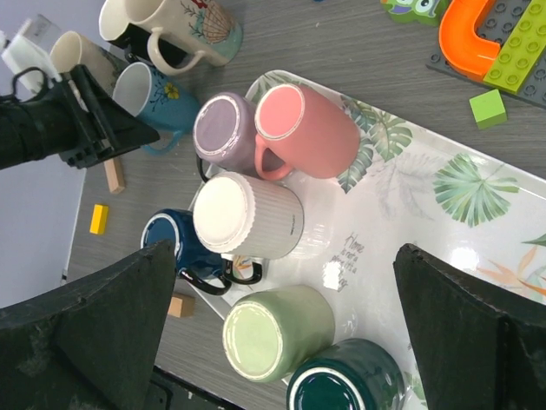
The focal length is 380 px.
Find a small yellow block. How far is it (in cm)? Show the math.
Pixel: (97, 227)
Endpoints: (96, 234), (101, 205)
Size in the image = √((101 - 96)² + (234 - 205)²) = 29 px
Physical size ≈ 5.1 cm
Depth = focal length × physical size / size in the image = 380 × 5.1 / 29 = 66.8 cm
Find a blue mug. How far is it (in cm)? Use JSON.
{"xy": [148, 93], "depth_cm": 47.3}
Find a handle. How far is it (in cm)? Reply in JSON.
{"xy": [279, 173], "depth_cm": 44.2}
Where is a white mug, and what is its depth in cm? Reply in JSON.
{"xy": [181, 18], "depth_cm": 45.7}
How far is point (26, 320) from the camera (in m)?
0.07
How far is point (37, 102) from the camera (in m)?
0.38
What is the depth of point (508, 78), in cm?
33.7
